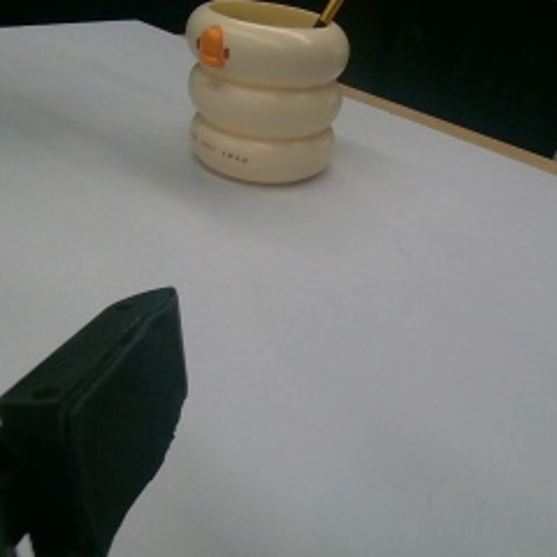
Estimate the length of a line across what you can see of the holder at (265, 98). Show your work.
Physical span ≈ 9.5 cm
Edges: (191, 92), (340, 92)
Span in the image = 340 - 191 = 149 px
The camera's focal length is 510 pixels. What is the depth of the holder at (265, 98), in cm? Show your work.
Distance = focal length × physical span / span in the image = 510 × 9.5 / 149 = 32.5 cm
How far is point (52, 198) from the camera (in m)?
0.292
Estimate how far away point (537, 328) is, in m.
0.262
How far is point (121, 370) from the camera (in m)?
0.070
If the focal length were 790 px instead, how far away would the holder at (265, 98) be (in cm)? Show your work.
Distance = focal length × physical span / span in the image = 790 × 9.5 / 149 = 50.4 cm
